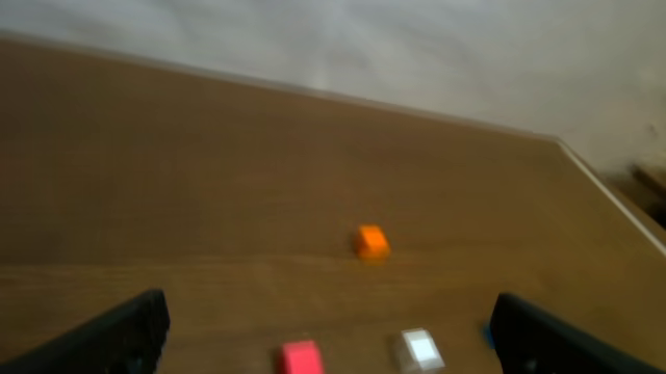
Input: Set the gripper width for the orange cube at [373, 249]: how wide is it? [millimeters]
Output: 33 mm
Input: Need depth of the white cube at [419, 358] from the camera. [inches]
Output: 11.7 in
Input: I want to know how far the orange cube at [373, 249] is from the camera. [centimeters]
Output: 38.3 cm
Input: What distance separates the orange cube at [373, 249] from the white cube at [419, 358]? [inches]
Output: 4.8 in
